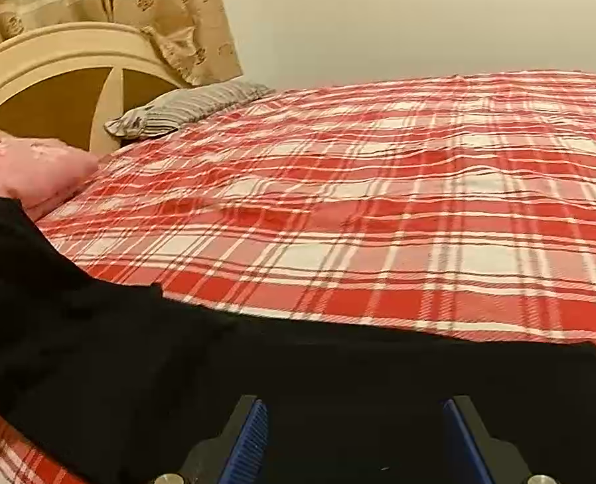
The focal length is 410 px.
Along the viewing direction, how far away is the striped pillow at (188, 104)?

Approx. 55.1in.

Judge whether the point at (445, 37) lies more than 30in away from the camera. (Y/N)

Y.

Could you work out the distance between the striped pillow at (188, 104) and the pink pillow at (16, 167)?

Approx. 30.3in.

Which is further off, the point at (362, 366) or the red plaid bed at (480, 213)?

The red plaid bed at (480, 213).

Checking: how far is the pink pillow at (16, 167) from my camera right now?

Approx. 29.0in.

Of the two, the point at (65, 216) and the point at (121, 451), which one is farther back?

The point at (65, 216).

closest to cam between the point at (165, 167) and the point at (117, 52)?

The point at (165, 167).

